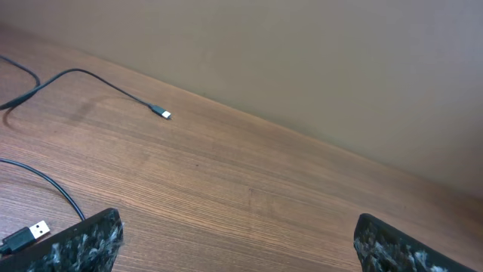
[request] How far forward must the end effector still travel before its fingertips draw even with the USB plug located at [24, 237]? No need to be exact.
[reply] About 0.08 m, forward only.
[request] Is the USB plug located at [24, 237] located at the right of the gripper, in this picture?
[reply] no
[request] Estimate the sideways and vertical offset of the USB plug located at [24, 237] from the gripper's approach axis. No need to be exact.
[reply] Go 0.19 m left and 0.10 m down.
